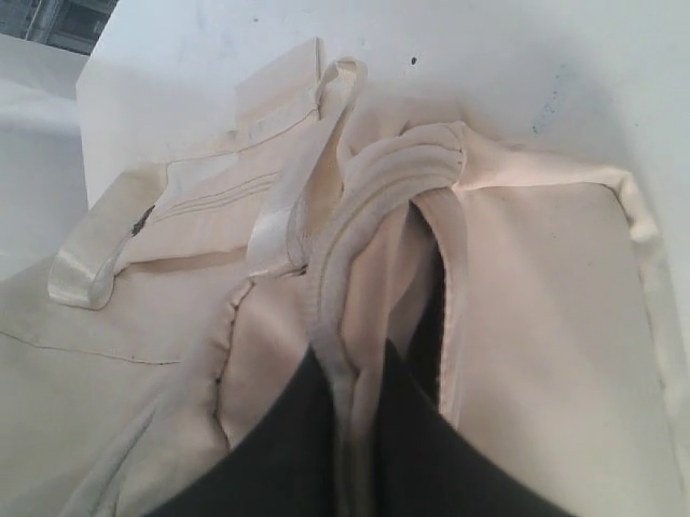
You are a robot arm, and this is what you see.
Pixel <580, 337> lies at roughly 217 mm from the camera.
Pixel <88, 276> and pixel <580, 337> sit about 333 mm from each other.
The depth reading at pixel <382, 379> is 95 mm.
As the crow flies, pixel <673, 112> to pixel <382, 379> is 192 mm.
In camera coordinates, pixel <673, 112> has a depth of 218 mm.
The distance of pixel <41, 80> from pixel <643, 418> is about 984 mm.
